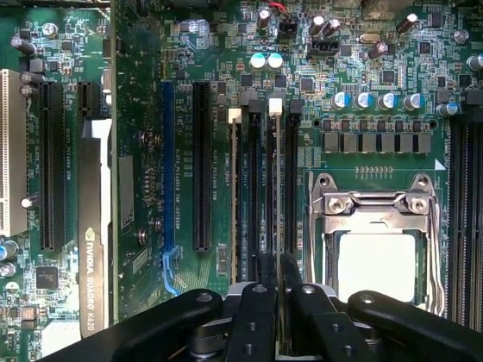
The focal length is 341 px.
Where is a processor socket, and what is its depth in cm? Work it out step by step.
Position in the image: (376, 252)
Opposite edges: (323, 244), (439, 244)
Size in pixels = 439 - 323 = 116 px
True size ~ 6.6 cm
Distance = focal length * true size / size in pixels = 341 * 6.6 / 116 = 19.4 cm
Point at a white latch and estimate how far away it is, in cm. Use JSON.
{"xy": [276, 105], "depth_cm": 17.0}
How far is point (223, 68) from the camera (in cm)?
18.7
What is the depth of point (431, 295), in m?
0.19
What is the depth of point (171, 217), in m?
0.18
